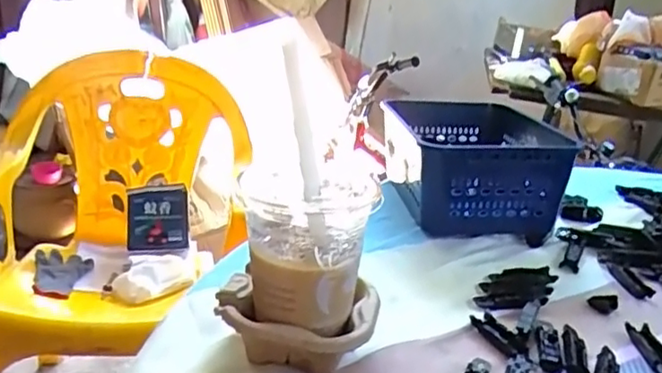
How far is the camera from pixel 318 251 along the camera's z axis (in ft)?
1.291

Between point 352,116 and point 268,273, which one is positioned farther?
point 352,116

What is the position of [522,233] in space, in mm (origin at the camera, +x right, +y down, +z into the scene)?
(205, 50, 677)

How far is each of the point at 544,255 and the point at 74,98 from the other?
140.0 cm

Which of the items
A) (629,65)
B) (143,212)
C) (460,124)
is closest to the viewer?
(460,124)

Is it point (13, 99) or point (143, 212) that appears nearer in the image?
point (143, 212)

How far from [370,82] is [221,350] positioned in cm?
200.7

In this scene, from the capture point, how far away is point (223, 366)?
1.384ft

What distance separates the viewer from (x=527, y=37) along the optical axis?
98.92 inches

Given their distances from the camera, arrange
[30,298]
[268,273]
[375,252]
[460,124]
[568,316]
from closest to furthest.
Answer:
1. [268,273]
2. [568,316]
3. [375,252]
4. [460,124]
5. [30,298]

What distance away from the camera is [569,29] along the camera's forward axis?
2.509 meters

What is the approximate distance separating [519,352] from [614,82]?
1.868 m

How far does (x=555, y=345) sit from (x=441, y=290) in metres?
0.105

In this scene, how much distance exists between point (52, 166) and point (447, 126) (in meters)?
2.018

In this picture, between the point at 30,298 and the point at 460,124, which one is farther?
the point at 30,298

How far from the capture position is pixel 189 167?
1671mm

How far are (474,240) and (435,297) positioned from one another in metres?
0.147

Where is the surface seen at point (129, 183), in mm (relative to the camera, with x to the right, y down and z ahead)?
(-527, -8, 1655)

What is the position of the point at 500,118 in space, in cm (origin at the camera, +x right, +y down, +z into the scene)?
(23.4, -9.3, 87.1)

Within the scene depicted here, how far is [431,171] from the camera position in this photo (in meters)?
0.638

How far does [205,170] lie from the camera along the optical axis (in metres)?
2.110

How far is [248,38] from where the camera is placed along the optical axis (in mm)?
2718

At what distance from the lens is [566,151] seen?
643 millimetres
